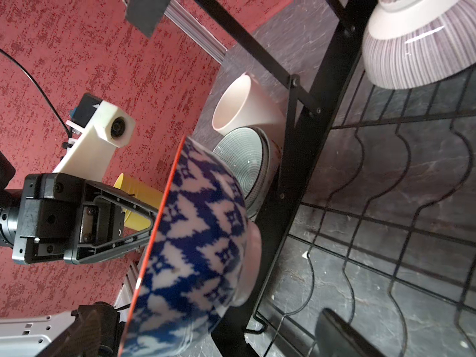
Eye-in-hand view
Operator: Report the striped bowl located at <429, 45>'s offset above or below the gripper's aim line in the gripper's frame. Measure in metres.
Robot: up: 0.106m
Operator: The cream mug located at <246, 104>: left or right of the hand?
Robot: right
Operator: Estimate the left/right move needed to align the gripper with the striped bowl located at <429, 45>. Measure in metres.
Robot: right: 0.181m
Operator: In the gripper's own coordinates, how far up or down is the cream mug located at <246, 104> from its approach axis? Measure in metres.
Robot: up: 0.054m
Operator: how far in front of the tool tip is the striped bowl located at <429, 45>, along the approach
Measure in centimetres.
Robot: 14.5cm
